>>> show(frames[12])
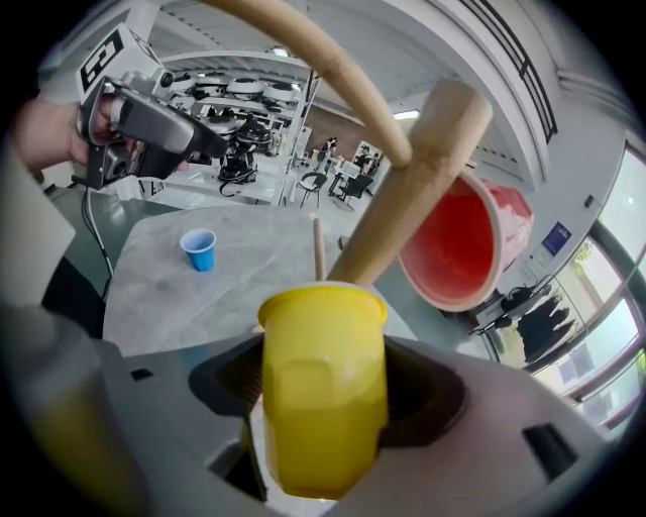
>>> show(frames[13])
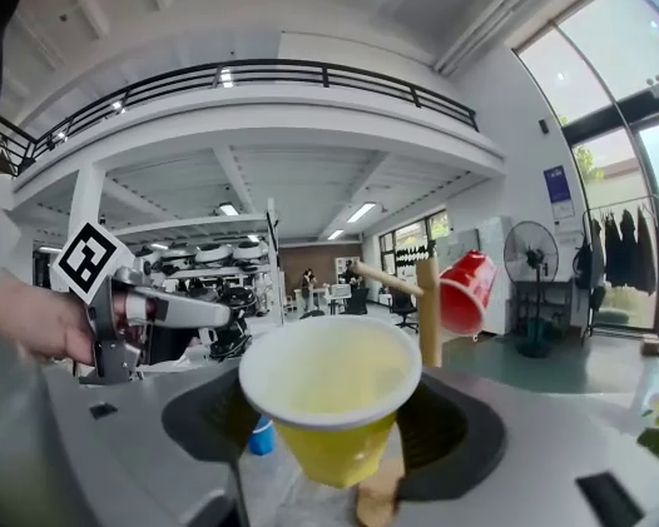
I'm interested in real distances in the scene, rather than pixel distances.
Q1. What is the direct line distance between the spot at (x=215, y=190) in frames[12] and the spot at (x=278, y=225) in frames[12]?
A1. 51.2in

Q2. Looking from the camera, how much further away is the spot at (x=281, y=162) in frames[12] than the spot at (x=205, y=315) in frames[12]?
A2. 36.2in

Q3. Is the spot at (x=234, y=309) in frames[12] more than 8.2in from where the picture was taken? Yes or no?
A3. Yes

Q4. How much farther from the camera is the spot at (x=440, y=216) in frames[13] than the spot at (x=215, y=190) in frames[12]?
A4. 104.2in

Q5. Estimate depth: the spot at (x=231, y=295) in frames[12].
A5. 11.3in

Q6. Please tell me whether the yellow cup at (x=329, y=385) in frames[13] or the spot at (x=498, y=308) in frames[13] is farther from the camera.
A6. The spot at (x=498, y=308) in frames[13]

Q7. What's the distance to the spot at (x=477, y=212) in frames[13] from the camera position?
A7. 108.0in

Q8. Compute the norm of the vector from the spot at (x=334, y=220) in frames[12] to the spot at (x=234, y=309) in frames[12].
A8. 114.2in

